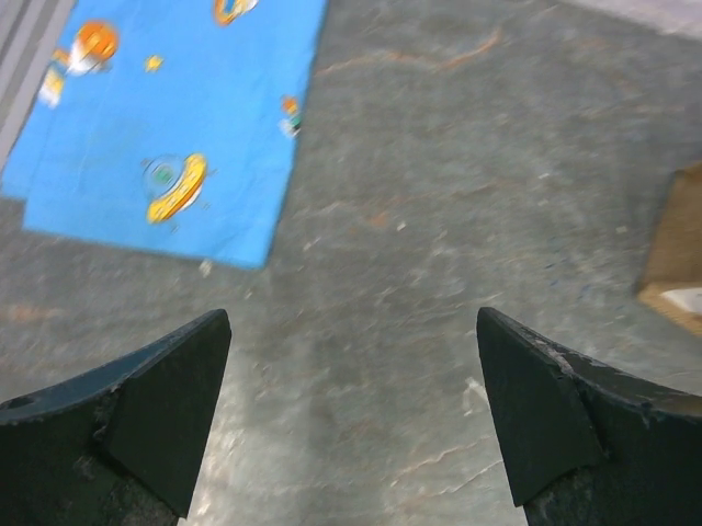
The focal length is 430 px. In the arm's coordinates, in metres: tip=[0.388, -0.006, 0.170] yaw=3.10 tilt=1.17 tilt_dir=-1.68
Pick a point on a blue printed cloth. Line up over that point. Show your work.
Blue printed cloth: at (161, 147)
Spot straight below the gripper: (317, 352)
Offset right in the image ≈ -0.114 m
Offset up in the image ≈ 0.139 m
Image right, in the arm's axes = (cos(yaw), sin(yaw)) = (cos(3.10), sin(3.10)) = (-0.999, 0.042)
Image up, in the arm's axes = (-sin(yaw), cos(yaw)) = (-0.042, -0.999)
Move = offset right × image right + offset up × image up = -0.114 × (-0.999, 0.042) + 0.139 × (-0.042, -0.999) = (0.108, -0.144) m
New position = tip + move = (0.388, -0.006) + (0.108, -0.144) = (0.496, -0.150) m
Length of the move = √(0.108² + (-0.144)²) = 0.180 m
Lined up to begin with (within 0.02 m)? 0.180 ≥ 0.02, so no
